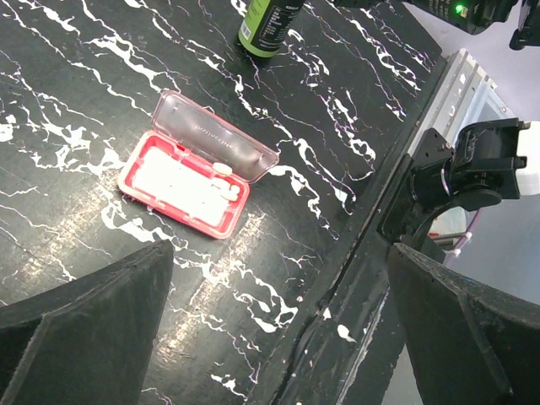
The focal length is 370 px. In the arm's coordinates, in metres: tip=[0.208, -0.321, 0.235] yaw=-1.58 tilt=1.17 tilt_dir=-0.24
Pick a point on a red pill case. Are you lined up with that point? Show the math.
Red pill case: at (187, 173)
Where the gripper would land, going straight down: (169, 273)
Gap right in the picture ≈ 0.009 m
Gap up in the picture ≈ 0.097 m
Picture right, in the arm's axes = (cos(yaw), sin(yaw)) = (cos(-1.58), sin(-1.58)) = (-0.009, -1.000)
Picture up, in the arm's axes = (-sin(yaw), cos(yaw)) = (1.000, -0.009)
Move = gap right × picture right + gap up × picture up = 0.009 × (-0.009, -1.000) + 0.097 × (1.000, -0.009) = (0.097, -0.010) m
Target = tip + move = (0.208, -0.321) + (0.097, -0.010) = (0.305, -0.331) m
Distance to move = √(0.097² + (-0.010)²) = 0.098 m
Lined up (within 0.02 m)? 0.098 ≥ 0.02, so no
